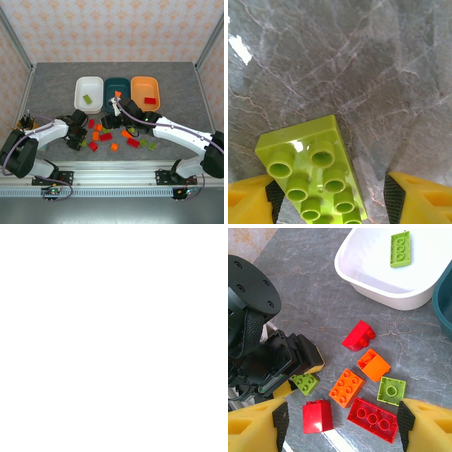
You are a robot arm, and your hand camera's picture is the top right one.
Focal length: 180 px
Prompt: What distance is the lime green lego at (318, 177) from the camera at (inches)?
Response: Somewhere near 3.0 inches.

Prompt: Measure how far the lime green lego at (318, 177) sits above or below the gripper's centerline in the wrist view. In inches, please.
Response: 0.6 inches up relative to the gripper axis.

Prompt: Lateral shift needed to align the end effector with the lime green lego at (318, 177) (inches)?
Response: Approximately 0.2 inches left.

